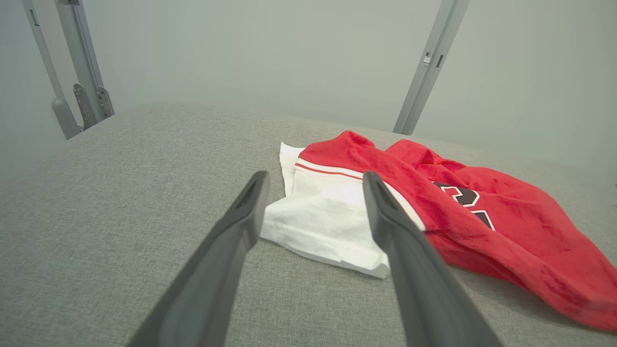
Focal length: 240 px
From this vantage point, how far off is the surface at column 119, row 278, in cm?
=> About 17.0 cm
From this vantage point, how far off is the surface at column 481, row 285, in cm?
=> About 20.8 cm
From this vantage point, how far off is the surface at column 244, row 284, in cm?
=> About 18.1 cm
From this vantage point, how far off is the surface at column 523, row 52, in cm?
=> About 65.4 cm
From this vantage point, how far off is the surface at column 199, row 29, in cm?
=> About 64.4 cm
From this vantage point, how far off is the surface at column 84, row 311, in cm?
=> About 15.1 cm
